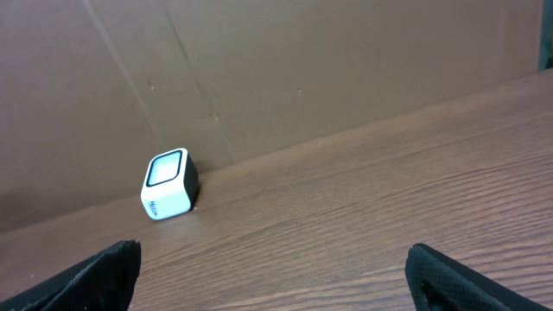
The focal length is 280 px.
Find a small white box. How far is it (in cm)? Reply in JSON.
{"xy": [171, 184], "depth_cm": 51.4}
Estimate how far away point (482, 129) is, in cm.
44.7
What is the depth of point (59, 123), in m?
0.632
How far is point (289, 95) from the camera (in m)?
0.588
